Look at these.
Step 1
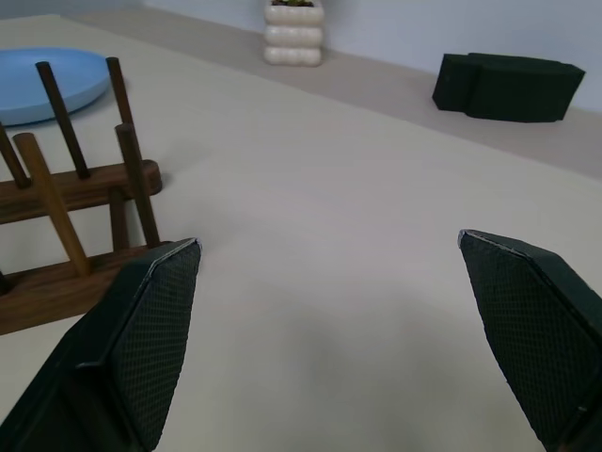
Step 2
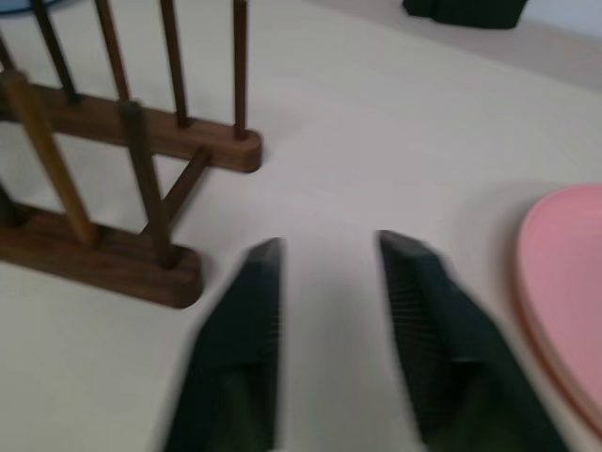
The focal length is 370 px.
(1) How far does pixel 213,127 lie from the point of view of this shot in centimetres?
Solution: Approximately 24 cm
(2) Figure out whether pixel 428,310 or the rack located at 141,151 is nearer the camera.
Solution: Pixel 428,310
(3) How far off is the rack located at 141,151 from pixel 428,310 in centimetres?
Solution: Approximately 10 cm
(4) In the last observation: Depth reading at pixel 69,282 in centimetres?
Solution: Approximately 17 cm
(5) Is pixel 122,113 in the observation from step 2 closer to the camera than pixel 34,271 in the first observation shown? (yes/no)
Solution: Yes
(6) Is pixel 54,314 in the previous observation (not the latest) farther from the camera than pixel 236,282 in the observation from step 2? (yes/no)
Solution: Yes
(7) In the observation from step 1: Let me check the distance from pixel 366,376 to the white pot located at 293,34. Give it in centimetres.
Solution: Approximately 52 cm
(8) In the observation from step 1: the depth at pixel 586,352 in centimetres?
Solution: Approximately 6 cm
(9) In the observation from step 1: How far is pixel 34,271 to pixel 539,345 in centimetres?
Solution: Approximately 23 cm
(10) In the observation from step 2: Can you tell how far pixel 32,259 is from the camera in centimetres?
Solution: Approximately 17 cm
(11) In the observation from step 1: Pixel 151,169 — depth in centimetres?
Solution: Approximately 28 cm
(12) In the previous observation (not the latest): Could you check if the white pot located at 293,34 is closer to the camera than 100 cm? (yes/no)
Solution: Yes
